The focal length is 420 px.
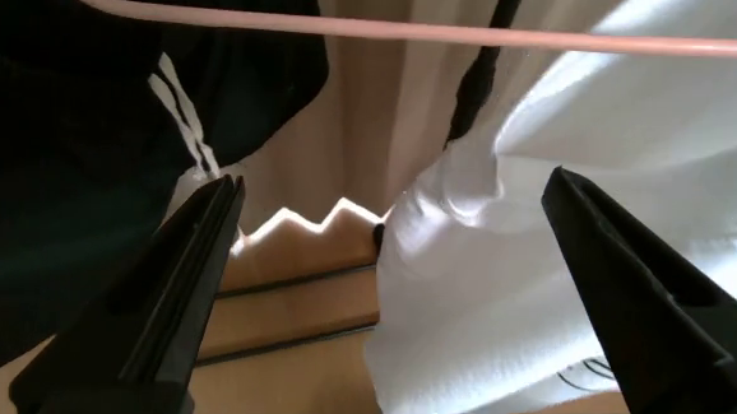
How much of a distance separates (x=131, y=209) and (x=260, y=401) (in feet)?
2.608

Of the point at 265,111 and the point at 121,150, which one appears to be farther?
the point at 265,111

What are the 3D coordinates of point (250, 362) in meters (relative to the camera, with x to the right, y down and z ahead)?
(-0.303, 0.399, 1.058)

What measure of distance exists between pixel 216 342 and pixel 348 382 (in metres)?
0.358

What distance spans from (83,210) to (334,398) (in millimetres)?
855

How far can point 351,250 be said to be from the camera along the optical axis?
1192 millimetres

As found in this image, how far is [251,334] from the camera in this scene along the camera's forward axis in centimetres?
108.1

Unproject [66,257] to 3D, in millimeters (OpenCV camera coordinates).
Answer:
(-272, 46, 367)

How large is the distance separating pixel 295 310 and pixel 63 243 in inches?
31.82

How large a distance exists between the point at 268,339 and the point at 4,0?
952mm

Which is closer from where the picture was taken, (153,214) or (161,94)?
(161,94)

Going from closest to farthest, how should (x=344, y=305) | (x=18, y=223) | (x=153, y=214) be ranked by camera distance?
(x=18, y=223), (x=153, y=214), (x=344, y=305)

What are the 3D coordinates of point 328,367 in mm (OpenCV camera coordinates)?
(-103, 412, 1063)

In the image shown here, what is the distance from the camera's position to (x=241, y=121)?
490 mm

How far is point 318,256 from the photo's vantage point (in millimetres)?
1181

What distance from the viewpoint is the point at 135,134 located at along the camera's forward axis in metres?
0.323

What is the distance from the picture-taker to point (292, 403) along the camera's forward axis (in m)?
1.026

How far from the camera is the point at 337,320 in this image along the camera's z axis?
1105 mm

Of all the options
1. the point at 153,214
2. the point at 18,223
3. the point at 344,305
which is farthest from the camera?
the point at 344,305

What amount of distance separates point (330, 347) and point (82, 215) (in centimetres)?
83.5

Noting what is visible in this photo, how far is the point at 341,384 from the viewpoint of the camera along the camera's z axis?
3.436 ft

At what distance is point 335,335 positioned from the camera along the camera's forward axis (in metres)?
1.095
